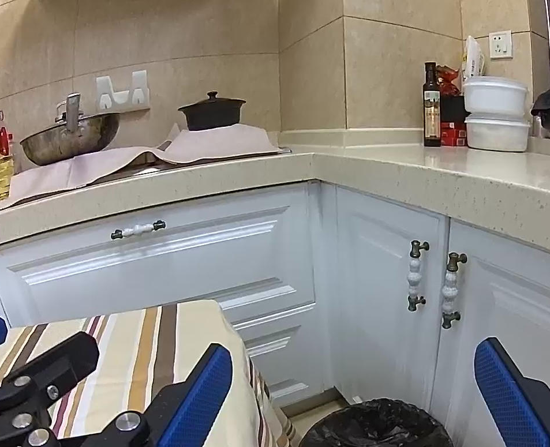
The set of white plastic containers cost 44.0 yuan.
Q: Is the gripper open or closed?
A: The gripper is open.
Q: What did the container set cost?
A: The container set cost 44.0 yuan.
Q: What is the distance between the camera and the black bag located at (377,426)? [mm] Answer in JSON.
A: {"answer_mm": 582}
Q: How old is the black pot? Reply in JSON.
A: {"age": null, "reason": "can't tell from the photo"}
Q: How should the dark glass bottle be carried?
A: Upright, with a firm grip.
